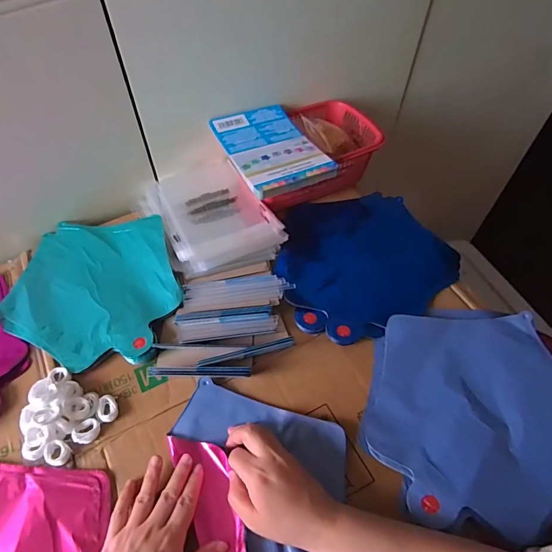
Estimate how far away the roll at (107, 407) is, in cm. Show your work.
Edges: (107, 394), (107, 423)
Actual span ≈ 3.2 cm
Span in pixels = 423 − 394 = 29 px
Focal length ≈ 400 px
Distance = focal length × actual span ÷ span in pixels = 400 × 3.2 ÷ 29 = 44.1 cm
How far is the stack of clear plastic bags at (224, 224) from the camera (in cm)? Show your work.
Edges: (194, 167), (241, 264)
Actual span ≈ 15.7 cm
Span in pixels = √((241 − 194)² + (264 − 167)²) = 108 px
Distance = focal length × actual span ÷ span in pixels = 400 × 15.7 ÷ 108 = 58.1 cm
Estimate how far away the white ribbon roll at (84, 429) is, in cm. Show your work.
Edges: (71, 431), (100, 431)
Actual span ≈ 3.1 cm
Span in pixels = 100 − 71 = 29 px
Distance = focal length × actual span ÷ span in pixels = 400 × 3.1 ÷ 29 = 42.8 cm
